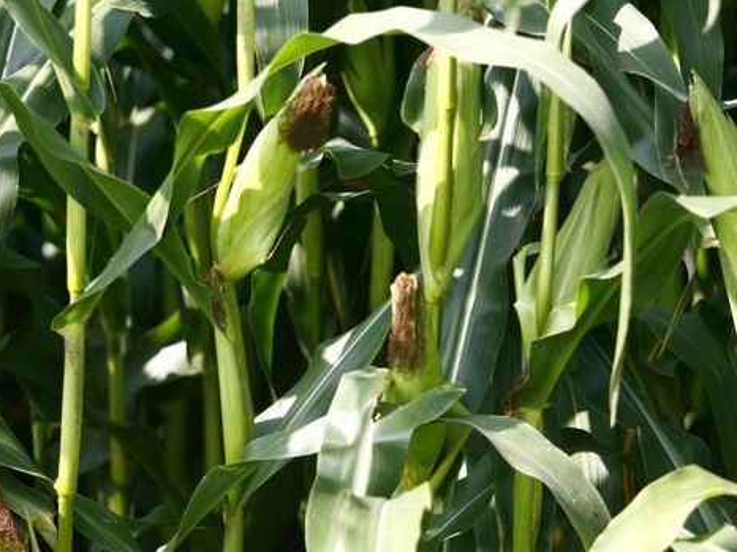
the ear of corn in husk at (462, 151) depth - 2.02 m
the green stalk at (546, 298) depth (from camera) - 2.04 m
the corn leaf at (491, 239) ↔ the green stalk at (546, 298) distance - 0.18 m
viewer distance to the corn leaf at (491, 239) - 2.20 m
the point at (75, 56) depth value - 2.06 m
